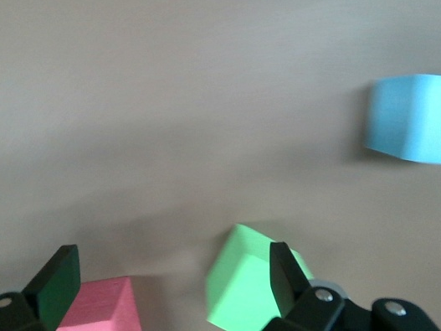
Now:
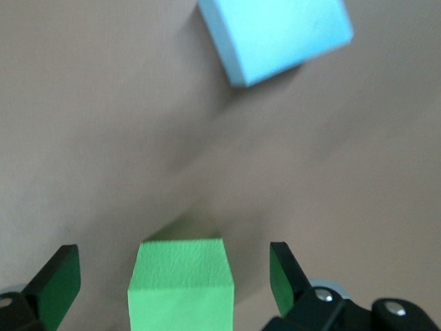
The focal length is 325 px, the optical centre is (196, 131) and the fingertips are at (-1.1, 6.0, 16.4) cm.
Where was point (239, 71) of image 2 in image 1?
[399, 147]
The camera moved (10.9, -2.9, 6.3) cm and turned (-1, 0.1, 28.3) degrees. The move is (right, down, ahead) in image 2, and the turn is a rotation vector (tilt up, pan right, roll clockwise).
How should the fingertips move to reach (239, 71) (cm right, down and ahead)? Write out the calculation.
In image 1: (399, 147)
Lens distortion: small
Corrected for the turn = (399, 147) rotated by (1, -0.1, -28.3) degrees = (381, 43)
Disparity in x = 381 - 239 = 142 px
Pixels from centre = 381 - 196 = 185 px
Depth = (focal length * move right - pixels from centre * move ahead) / disparity = (325 * 10.9 - 185 * 6.3) / 142 = (3542.5 - 1165.5) / 142 = 2377 / 142 = 16.7 cm
Right of the camera = (x - centre x) * depth / focal length = (239 - 196) * 16.7 / 325 = 2.2 cm
Down from the camera = (y - centre y) * depth / focal length = (71 - 131) * 16.7 / 325 = -3.1 cm
Offset = (right, down, depth) - fingertips = (2.2, -3.1, 16.7) - (-1.1, 6.0, 16.4) = (3.3, -9.1, 0.3) cm
Would closing now pinch that exact spot? no
